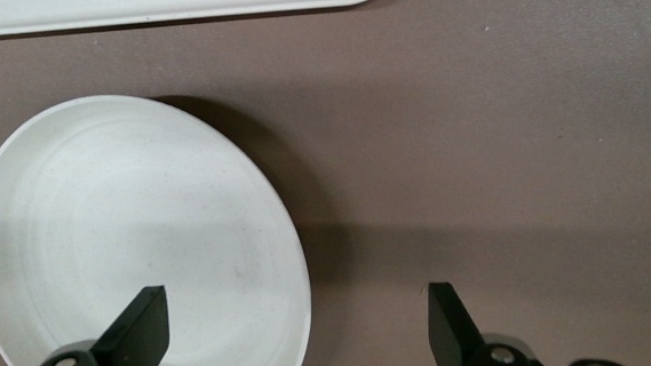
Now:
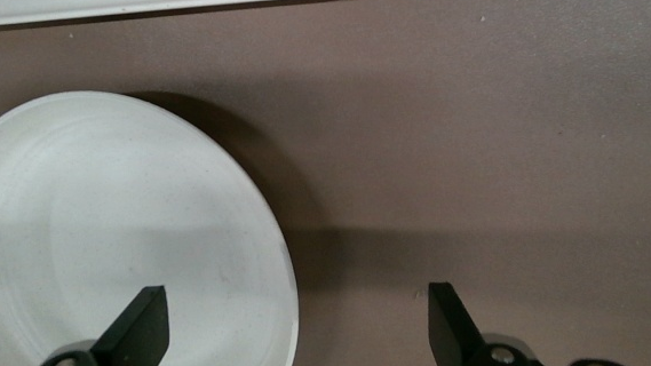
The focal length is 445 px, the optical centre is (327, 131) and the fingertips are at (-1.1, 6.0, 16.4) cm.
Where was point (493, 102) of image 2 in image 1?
[496, 107]
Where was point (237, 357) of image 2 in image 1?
[250, 350]
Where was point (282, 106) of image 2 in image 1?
[296, 110]
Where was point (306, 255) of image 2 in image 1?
[318, 252]
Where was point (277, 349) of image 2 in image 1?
[289, 342]
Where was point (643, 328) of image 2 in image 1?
[641, 325]
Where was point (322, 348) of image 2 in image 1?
[331, 341]
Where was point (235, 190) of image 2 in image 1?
[250, 189]
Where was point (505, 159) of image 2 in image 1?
[507, 161]
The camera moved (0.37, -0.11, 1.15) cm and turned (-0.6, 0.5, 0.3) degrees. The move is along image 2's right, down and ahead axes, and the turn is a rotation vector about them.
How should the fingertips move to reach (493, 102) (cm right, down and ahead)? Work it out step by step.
In image 1: (496, 107)
Lens distortion: small
Without the rotation = (496, 107) rotated by (0.6, -0.5, -0.3) degrees = (492, 102)
Parallax in x = 492 - 493 = -1 px, too small to triangulate
Estimated depth ≈ 19.2 cm
Right of the camera = (x - centre x) · depth / focal length = (493 - 327) · 19.2 / 445 = 7.2 cm
Down from the camera = (y - centre y) · depth / focal length = (102 - 131) · 19.2 / 445 = -1.3 cm
Offset = (right, down, depth) - fingertips = (7.2, -1.3, 19.2) - (-1.1, 6.0, 16.4) = (8.3, -7.3, 2.8) cm
Between the fingers? no
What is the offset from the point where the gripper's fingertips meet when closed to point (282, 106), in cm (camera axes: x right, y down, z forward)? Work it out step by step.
In image 1: (296, 110)
Lens distortion: small
Without the rotation = (296, 110) rotated by (0.6, -0.5, -0.3) degrees = (292, 105)
Parallax in x = 292 - 282 = 10 px
Pixels from centre = 292 - 327 = -35 px
Depth = (focal length · move right - pixels from centre · move ahead) / parallax = (445 · 0.37 - (-35) · 1.15) / 10 = (164.65 - (-40.25)) / 10 = 204.9 / 10 = 20.5 cm
Right of the camera = (x - centre x) · depth / focal length = (282 - 327) · 20.5 / 445 = -2.1 cm
Down from the camera = (y - centre y) · depth / focal length = (106 - 131) · 20.5 / 445 = -1.2 cm
Offset = (right, down, depth) - fingertips = (-2.1, -1.2, 20.5) - (-1.1, 6.0, 16.4) = (-1.0, -7.2, 4.1) cm
Between the fingers? no
